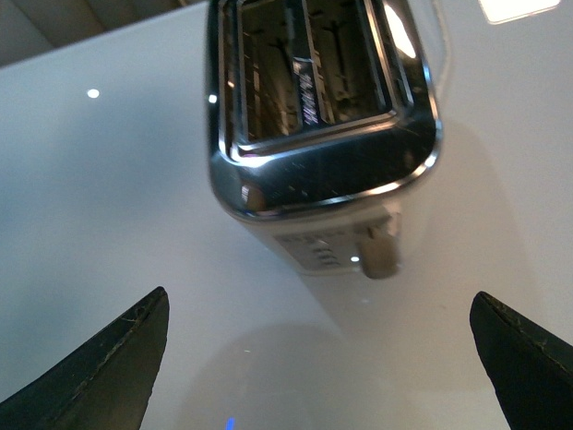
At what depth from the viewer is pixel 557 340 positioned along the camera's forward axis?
0.079m

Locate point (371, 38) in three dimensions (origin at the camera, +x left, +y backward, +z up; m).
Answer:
(-0.059, -0.254, 0.122)

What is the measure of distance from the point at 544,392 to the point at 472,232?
33.0cm

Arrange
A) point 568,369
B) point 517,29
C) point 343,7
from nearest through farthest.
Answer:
1. point 568,369
2. point 343,7
3. point 517,29

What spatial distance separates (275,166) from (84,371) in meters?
0.179

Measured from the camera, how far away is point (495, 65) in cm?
44.0

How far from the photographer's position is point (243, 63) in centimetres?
28.4

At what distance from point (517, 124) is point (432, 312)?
23.3 cm

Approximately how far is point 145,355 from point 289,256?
231 millimetres

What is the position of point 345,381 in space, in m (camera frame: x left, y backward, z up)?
(-0.057, -0.352, -0.162)

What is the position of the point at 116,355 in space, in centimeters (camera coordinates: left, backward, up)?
(3.4, -7.4, -2.8)

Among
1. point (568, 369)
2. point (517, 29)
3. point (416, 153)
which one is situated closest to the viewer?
point (568, 369)

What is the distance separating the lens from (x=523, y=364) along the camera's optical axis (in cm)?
8.0

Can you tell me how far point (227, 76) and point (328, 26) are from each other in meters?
0.122

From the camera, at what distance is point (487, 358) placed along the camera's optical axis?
0.303ft

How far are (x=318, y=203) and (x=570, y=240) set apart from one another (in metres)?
0.285

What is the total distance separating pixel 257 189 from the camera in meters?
0.233

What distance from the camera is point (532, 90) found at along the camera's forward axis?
41.6 centimetres

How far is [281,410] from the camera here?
357 mm

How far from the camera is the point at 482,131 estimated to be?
16.23 inches

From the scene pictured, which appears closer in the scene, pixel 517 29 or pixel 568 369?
pixel 568 369

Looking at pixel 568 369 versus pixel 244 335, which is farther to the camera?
pixel 244 335

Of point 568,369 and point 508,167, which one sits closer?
point 568,369
